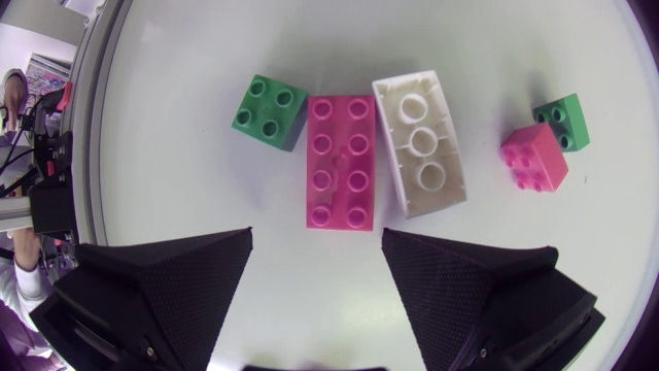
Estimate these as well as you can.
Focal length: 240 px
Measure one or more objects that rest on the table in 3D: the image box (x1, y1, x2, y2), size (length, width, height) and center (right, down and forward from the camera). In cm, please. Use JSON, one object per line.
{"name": "green toy brick", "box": [232, 75, 308, 151], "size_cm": [3.4, 3.1, 2.2], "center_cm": [-2.8, -3.7, 11.5]}

